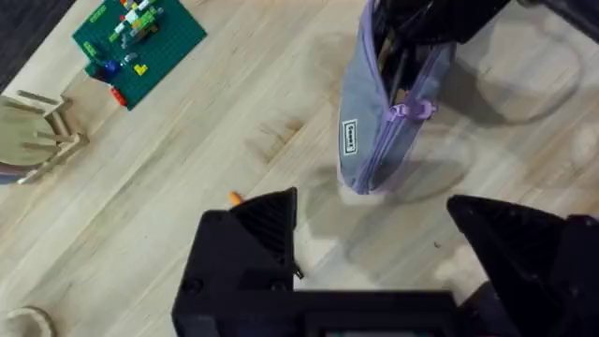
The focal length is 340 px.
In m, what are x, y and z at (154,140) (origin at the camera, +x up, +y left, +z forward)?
(0.045, 0.206, 0.495)

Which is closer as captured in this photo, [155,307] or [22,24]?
[155,307]

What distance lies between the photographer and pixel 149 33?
1.635 feet

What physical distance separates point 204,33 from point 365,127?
0.282 metres

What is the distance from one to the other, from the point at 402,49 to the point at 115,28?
418mm

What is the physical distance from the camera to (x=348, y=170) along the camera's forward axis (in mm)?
377

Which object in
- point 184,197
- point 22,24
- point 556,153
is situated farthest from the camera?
point 22,24

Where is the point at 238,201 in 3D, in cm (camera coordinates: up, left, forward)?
(-4.0, 7.9, 45.6)

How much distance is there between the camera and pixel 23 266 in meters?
0.530

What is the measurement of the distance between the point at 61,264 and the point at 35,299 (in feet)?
0.234

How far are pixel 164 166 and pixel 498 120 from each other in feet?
1.448

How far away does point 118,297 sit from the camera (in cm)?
49.4

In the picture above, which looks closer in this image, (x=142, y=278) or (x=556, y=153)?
(x=556, y=153)

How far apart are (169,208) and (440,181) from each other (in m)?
0.364

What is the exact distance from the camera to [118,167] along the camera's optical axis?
1.656 feet

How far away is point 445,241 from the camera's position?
0.410m

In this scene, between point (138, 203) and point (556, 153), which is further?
point (138, 203)

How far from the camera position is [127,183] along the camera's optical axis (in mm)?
500

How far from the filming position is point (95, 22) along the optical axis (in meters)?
0.520

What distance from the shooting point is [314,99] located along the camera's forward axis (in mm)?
450

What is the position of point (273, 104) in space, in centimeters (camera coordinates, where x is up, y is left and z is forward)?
(9.1, 3.1, 46.1)

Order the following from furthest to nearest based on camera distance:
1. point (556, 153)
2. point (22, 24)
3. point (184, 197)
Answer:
point (22, 24) > point (184, 197) > point (556, 153)

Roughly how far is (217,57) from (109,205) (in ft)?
0.885
